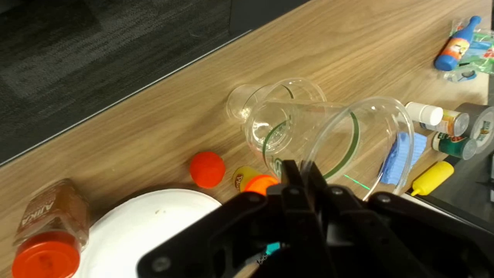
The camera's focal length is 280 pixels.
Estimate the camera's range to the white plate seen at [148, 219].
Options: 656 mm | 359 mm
359 mm
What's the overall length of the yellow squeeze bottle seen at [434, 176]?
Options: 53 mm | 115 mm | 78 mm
115 mm
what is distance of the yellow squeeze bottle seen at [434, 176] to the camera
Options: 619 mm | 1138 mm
619 mm
